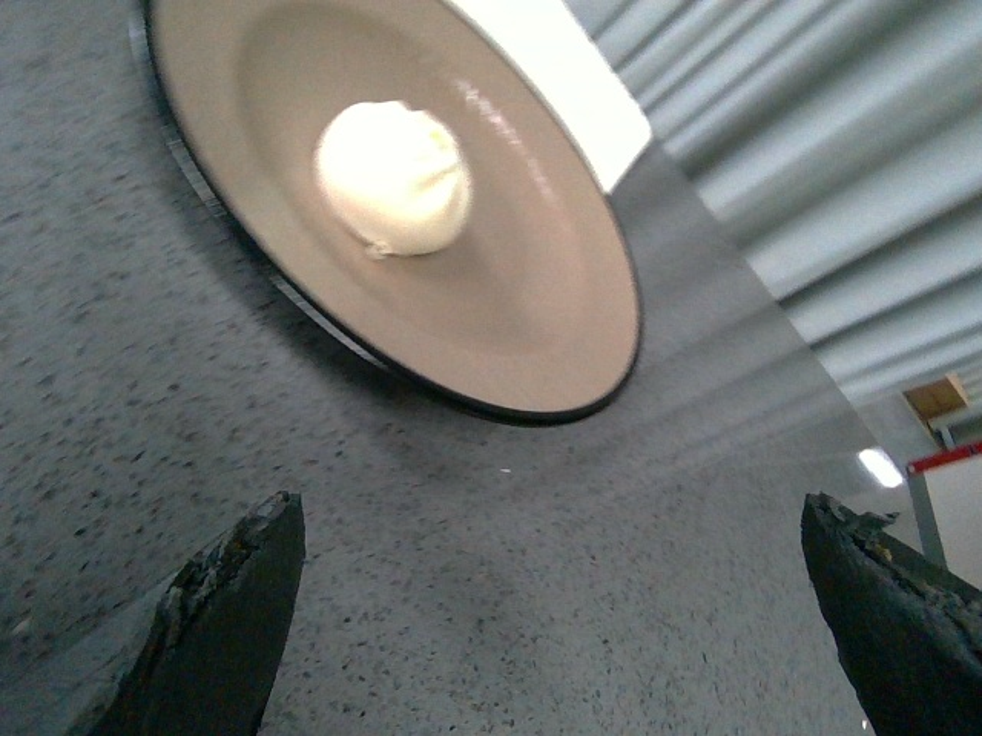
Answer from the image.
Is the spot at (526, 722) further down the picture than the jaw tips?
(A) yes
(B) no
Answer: (A)
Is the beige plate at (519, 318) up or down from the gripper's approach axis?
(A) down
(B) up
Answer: (A)
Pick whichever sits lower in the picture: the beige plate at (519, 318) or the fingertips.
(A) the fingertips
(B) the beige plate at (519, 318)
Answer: (A)
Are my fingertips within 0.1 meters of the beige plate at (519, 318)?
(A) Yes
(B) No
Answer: (B)
